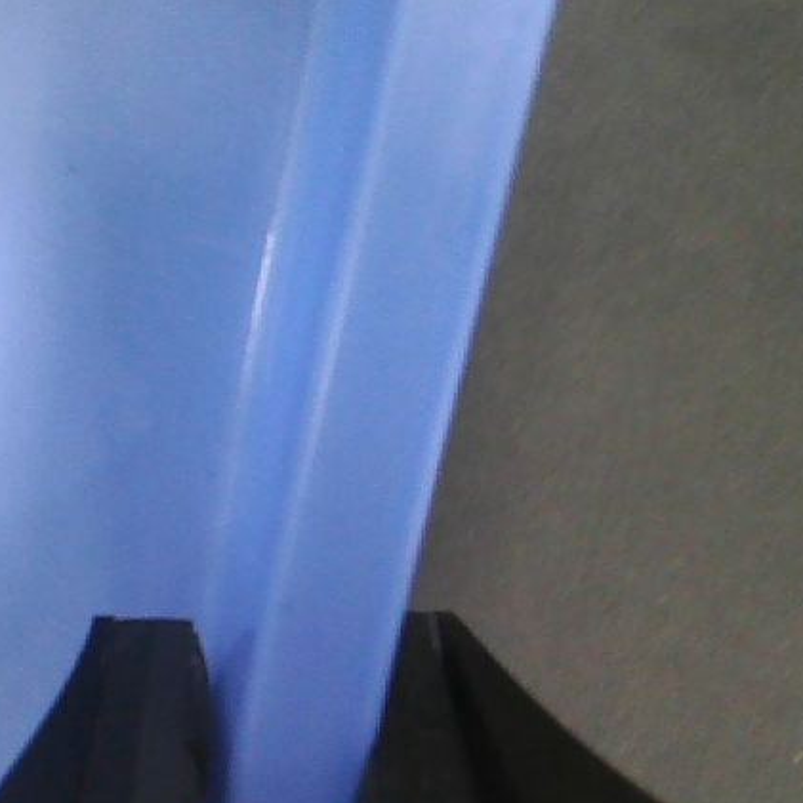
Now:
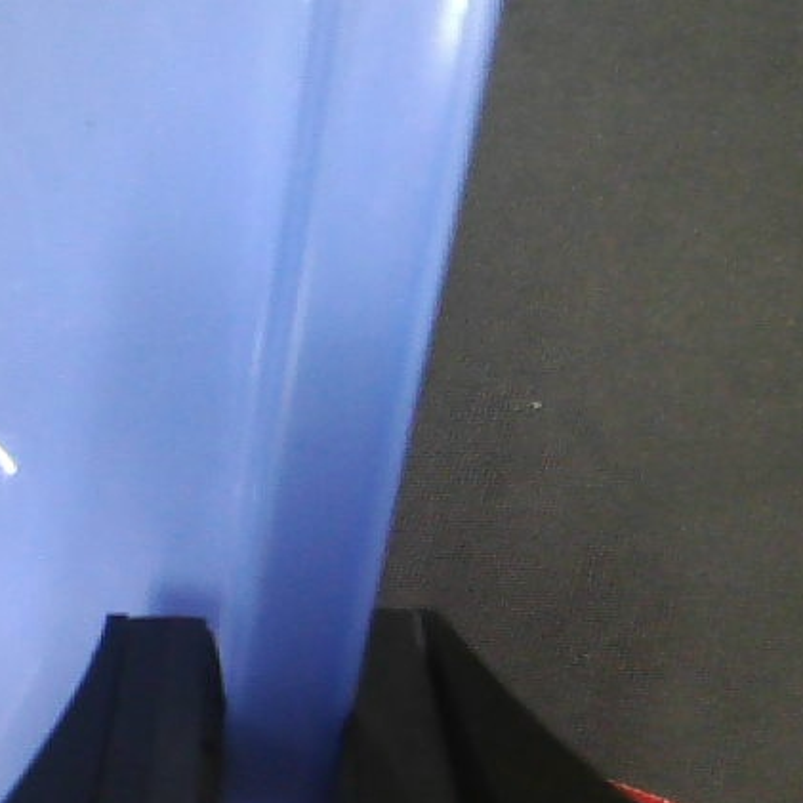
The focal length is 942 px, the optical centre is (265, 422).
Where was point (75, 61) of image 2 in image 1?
out of view
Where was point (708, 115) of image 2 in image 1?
[784, 222]
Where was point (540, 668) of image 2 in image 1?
out of view
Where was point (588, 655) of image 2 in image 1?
out of view
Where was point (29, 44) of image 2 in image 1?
out of view
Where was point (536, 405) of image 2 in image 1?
hidden
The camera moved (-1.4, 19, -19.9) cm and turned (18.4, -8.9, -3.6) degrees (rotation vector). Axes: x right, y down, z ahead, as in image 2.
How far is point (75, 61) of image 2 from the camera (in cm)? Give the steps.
Same point in image 1: out of view, so can't triangulate
Estimated depth ≈ 14.1 cm
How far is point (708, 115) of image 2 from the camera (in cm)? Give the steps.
Same point in image 1: (784, 222)
Lens distortion: small
Without the rotation = (784, 222) rotated by (-18.4, 8.9, 3.6) degrees = (991, 565)
Parallax in y = 565 - 115 = 450 px
Pixels from centre = 565 - 422 = 143 px
Depth = (focal length × move down - pixels from centre × move ahead) / parallax = (942 × 19 - 143 × (-19.9)) / 450 = (17898 - (-2845.7)) / 450 = 20743.7 / 450 = 46.1 cm
